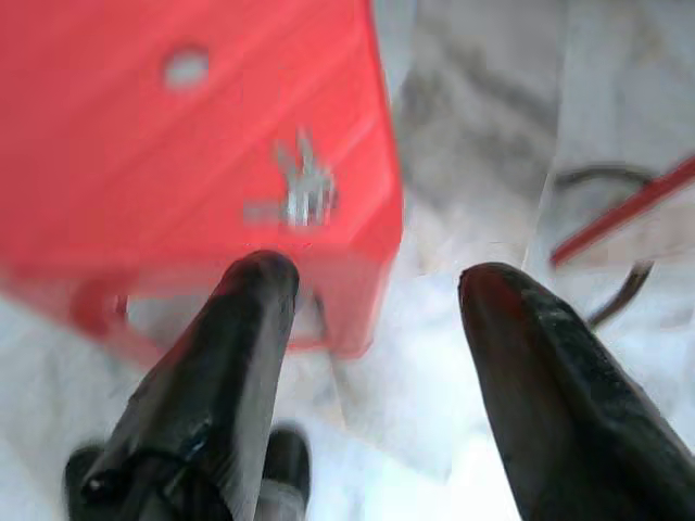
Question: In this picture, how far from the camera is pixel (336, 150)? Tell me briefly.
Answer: The camera is 28.1 cm from pixel (336, 150).

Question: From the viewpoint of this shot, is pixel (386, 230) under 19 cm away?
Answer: No

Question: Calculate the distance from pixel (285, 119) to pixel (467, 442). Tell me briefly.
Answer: Estimated: 58.4 cm.

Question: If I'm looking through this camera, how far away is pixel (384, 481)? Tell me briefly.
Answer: Approximately 64.3 cm.

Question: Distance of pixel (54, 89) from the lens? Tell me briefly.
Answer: The camera is 27.9 cm from pixel (54, 89).

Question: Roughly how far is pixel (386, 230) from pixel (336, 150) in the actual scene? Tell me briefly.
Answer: Around 6.1 cm.

